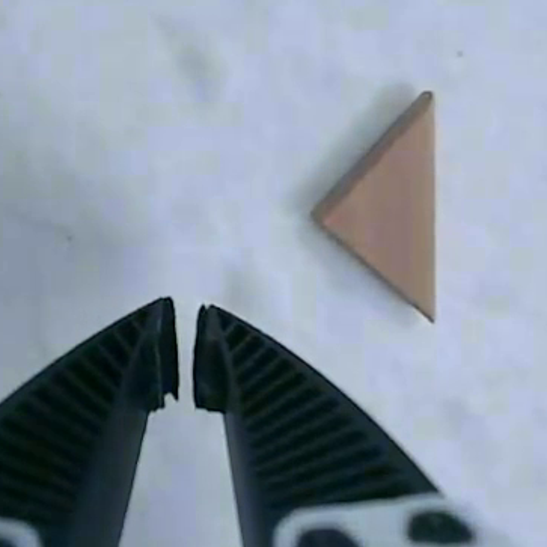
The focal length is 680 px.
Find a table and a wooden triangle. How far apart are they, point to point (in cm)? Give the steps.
Table: pixel (14, 41), depth ≈ 14.2 cm
Wooden triangle: pixel (389, 210), depth ≈ 13.9 cm
Difference in the image plane ≈ 8.5 cm
Depth difference = 14.2 - 13.9 = 0.3 cm
Total distance = √(difference in the image plane² + depth difference²) = √(8.5² + 0.3²) = 8.5 cm
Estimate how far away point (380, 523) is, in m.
0.076
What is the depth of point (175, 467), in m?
0.164
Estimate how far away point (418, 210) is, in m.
0.140
